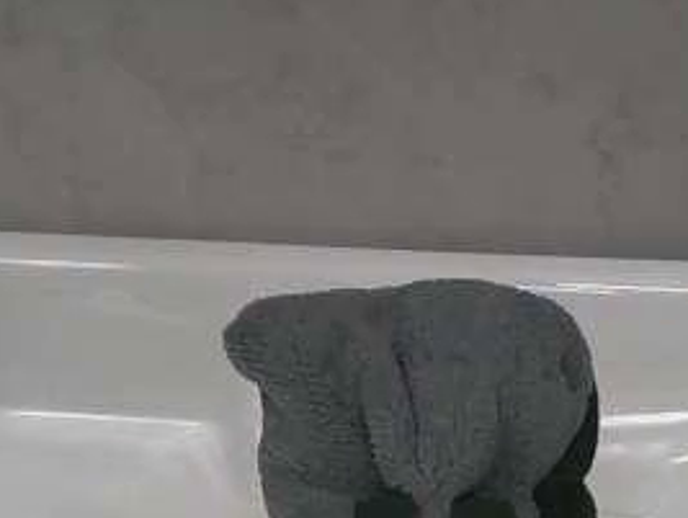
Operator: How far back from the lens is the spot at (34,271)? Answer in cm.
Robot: 39.2 cm.
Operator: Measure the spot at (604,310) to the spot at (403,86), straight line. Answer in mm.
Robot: 114 mm.
